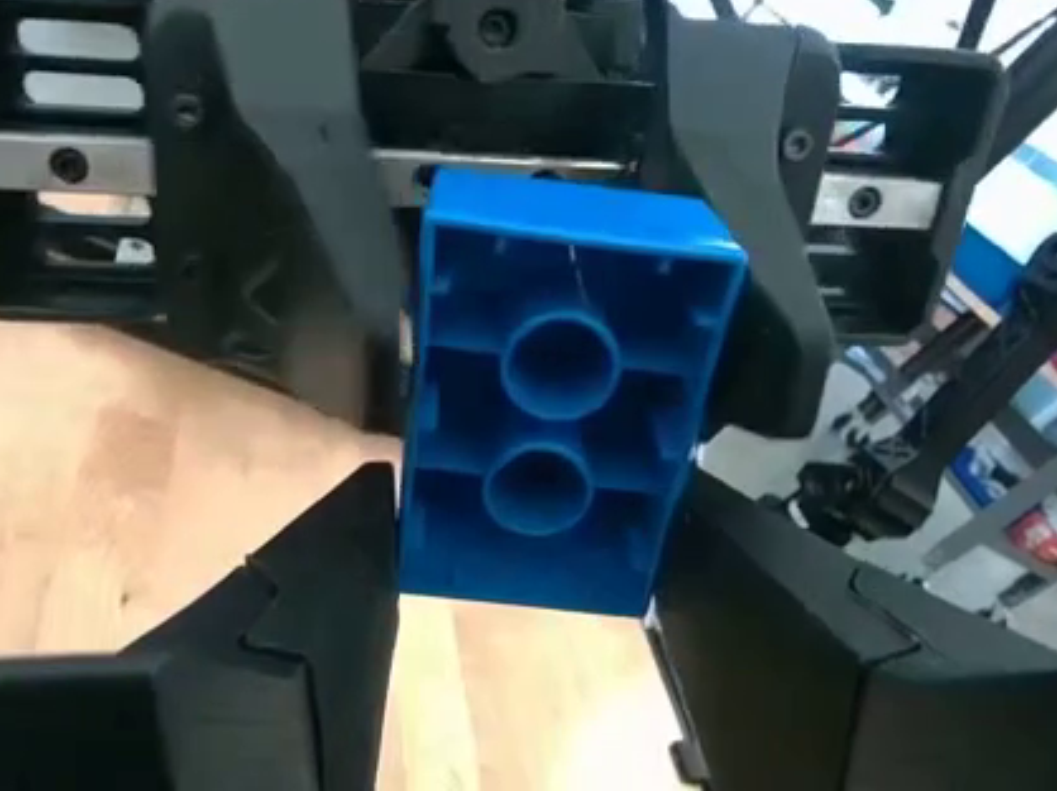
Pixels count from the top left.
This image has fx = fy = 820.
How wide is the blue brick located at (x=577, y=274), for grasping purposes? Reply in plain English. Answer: The blue brick located at (x=577, y=274) is roughly 3.1 centimetres across.
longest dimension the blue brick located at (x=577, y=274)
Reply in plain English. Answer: End to end, the blue brick located at (x=577, y=274) spans about 5.0 centimetres.
